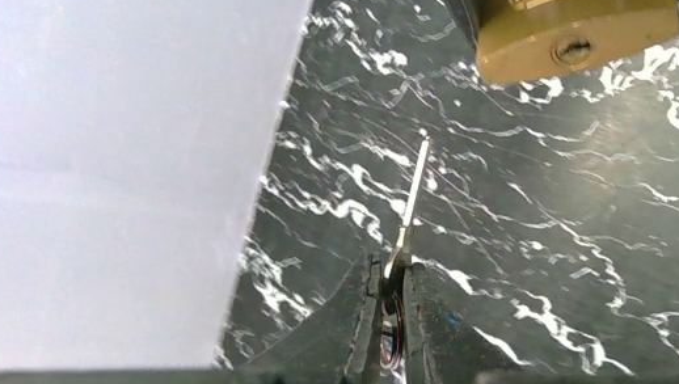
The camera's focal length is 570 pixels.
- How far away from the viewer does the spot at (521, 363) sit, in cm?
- 46.0 centimeters
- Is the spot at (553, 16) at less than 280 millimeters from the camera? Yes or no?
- yes
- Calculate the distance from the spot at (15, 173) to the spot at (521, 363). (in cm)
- 53.2 centimeters
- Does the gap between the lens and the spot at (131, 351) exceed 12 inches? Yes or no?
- yes
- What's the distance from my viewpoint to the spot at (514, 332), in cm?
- 46.8 centimeters
